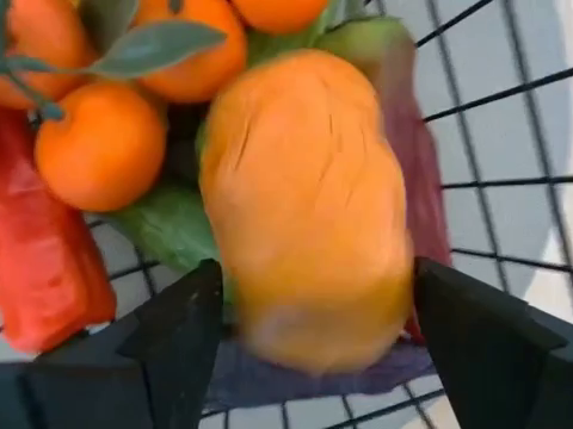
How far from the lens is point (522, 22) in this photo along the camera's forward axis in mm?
206

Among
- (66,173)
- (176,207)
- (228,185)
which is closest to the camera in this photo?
(228,185)

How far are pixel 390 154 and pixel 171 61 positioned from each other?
0.241 ft

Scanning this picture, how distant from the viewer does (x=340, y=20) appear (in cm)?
15.8

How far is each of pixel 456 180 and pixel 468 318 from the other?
147mm

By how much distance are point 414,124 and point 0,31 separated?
0.440 ft

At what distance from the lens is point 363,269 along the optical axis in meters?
0.096

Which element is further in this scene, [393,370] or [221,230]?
[393,370]

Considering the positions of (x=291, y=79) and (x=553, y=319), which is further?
(x=291, y=79)

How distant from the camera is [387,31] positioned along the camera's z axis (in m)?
0.137

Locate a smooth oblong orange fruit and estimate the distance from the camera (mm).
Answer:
(307, 204), 96 mm

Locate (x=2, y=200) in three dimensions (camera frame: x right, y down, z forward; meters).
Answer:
(-0.096, -0.005, 0.126)

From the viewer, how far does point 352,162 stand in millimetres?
98

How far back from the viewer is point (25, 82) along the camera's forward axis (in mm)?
114

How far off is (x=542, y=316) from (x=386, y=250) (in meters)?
0.035

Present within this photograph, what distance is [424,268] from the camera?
0.323 ft

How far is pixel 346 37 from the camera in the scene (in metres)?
0.140

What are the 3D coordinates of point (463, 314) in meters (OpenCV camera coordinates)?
(0.037, 0.021, 0.081)
